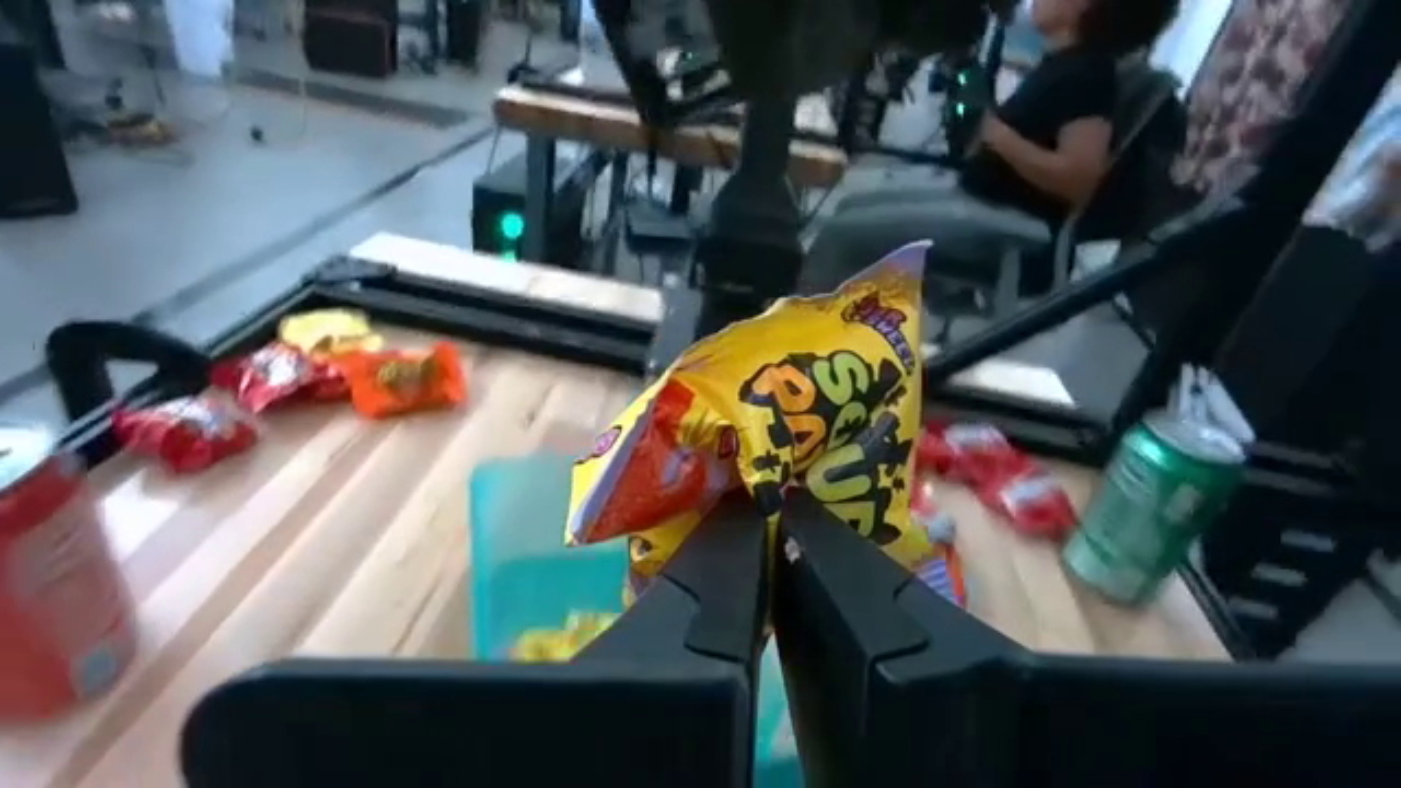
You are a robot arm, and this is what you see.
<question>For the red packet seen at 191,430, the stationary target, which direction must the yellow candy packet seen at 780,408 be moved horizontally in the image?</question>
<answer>Left.</answer>
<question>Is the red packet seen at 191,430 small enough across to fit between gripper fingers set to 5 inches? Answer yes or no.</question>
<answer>Yes.</answer>
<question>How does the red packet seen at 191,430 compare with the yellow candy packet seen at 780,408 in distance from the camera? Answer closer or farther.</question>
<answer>Farther.</answer>
